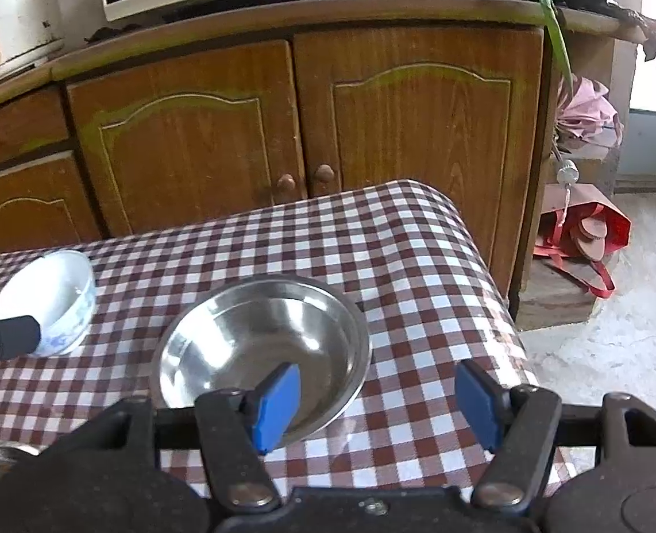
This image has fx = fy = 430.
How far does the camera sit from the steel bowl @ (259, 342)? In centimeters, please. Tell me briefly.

The depth of the steel bowl @ (259, 342) is 35.4 cm.

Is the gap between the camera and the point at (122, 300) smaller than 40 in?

yes

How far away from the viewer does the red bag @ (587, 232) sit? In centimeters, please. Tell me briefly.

The z-distance from the camera to the red bag @ (587, 232) is 86.3 cm.

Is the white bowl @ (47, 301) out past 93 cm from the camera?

no

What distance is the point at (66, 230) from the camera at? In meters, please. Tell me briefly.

The point at (66, 230) lies at roughly 0.700 m from the camera.

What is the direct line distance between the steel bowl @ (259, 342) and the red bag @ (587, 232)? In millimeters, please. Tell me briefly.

The distance from the steel bowl @ (259, 342) to the red bag @ (587, 232) is 842 mm.

